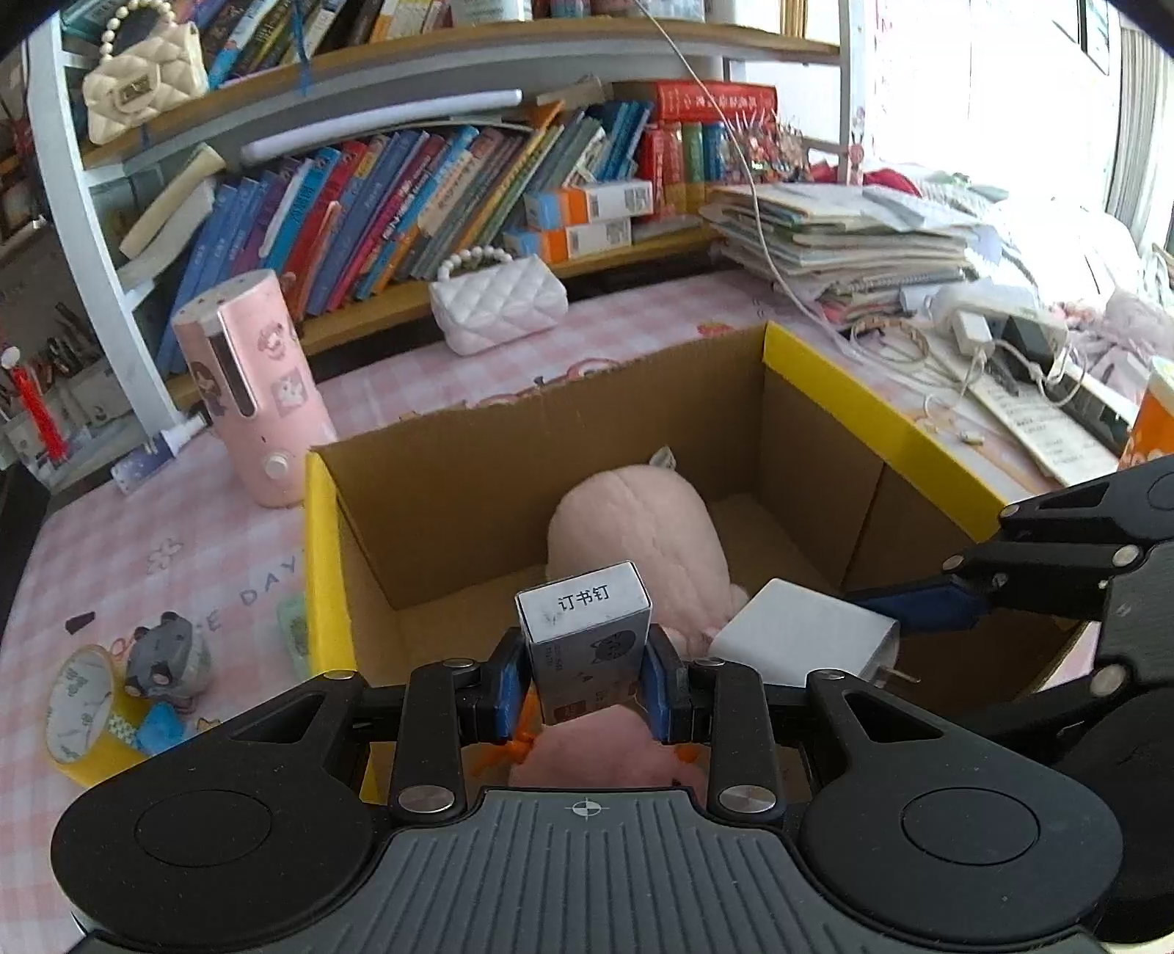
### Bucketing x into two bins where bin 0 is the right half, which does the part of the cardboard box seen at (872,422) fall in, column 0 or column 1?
column 0

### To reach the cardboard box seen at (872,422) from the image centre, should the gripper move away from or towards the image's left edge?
away from

